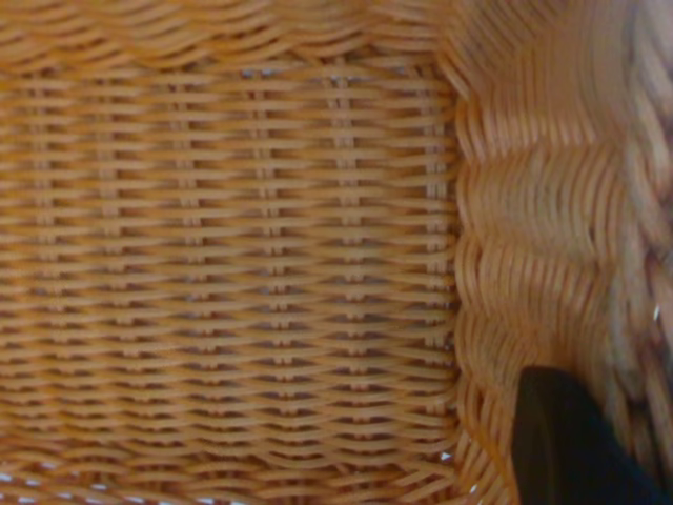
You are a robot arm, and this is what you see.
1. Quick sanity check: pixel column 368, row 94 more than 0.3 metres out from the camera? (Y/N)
N
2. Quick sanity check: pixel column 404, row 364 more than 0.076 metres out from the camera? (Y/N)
Y
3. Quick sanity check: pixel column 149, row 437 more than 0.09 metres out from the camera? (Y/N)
Y
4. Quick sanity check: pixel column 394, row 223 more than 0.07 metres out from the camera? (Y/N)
Y
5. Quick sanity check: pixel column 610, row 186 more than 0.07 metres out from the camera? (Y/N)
Y
